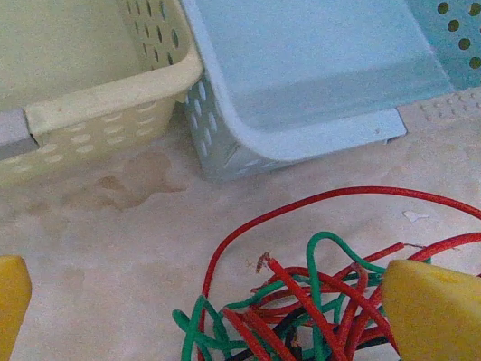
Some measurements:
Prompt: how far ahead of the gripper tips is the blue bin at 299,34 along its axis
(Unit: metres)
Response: 0.181

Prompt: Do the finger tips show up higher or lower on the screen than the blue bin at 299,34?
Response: lower

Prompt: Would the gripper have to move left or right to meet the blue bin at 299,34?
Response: right

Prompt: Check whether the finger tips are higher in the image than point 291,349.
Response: yes

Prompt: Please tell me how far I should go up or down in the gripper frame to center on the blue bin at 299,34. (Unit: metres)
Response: 0.035 up

